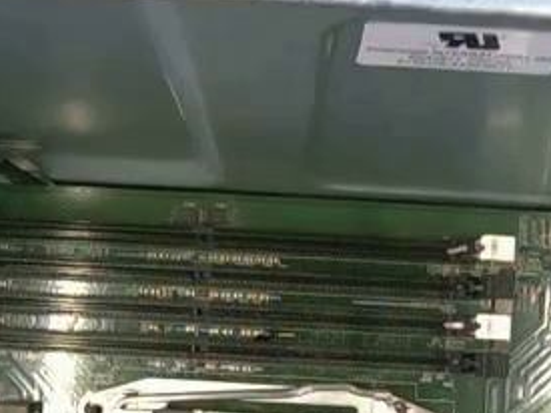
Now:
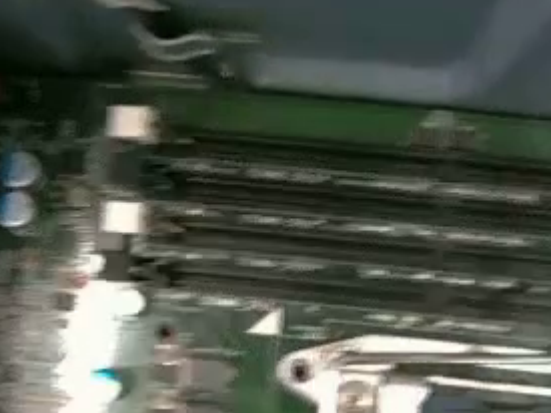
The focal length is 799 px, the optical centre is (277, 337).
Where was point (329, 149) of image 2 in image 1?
[108, 229]
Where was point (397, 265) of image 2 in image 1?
[167, 321]
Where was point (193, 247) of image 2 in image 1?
[2, 313]
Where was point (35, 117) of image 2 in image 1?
out of view
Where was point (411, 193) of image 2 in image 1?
[175, 262]
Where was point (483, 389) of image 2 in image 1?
out of view
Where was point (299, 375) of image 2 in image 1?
out of view
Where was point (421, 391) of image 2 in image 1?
out of view
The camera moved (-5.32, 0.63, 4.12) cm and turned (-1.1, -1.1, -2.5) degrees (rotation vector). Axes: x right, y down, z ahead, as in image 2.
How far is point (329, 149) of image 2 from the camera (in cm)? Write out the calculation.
Same point in image 1: (108, 229)
Lens distortion: small
With the camera's turn undone = (108, 229) rotated by (1.1, 1.1, 2.5) degrees = (129, 207)
Disparity in x = 129 − 329 = -200 px
Pixels from centre = 129 − 277 = -148 px
Depth = (focal length × move right − pixels from centre × move ahead) / disparity = (799 × (-5.32) − (-148) × 4.12) / (-200) = (-4250.68 − (-609.76)) / (-200) = -3640.92 / (-200) = 18.2 cm
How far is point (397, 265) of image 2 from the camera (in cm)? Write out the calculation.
Same point in image 1: (167, 321)
Lens distortion: small
With the camera's turn undone = (167, 321) rotated by (1.1, 1.1, 2.5) degrees = (184, 301)
Disparity in x = 184 − 397 = -213 px
Pixels from centre = 184 − 277 = -93 px
Depth = (focal length × move right − pixels from centre × move ahead) / disparity = (799 × (-5.32) − (-93) × 4.12) / (-213) = (-4250.68 − (-383.16)) / (-213) = -3867.52 / (-213) = 18.2 cm
